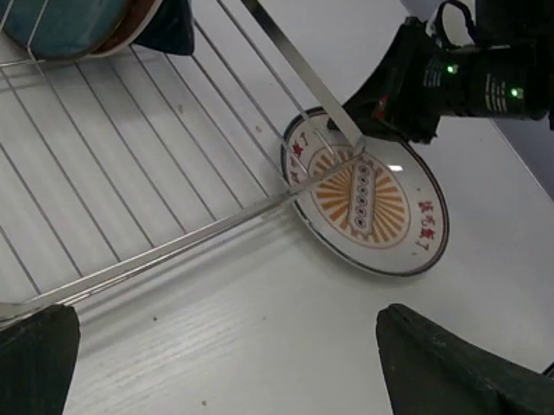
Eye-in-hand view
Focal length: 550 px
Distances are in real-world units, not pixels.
The direct distance between the spot at <139, 412> and the spot at <306, 145> works out to 307mm.
The estimated depth of the spot at <139, 412> from the camera is 344mm.
Of the two, the spot at <4, 14> and the spot at <522, 166>, the farther is the spot at <522, 166>.
Of the spot at <306, 145> and the spot at <149, 279>, the lower depth value goes to the spot at <149, 279>.
Of the spot at <377, 61> and the spot at <414, 73>, the more distant from the viewpoint is the spot at <377, 61>.
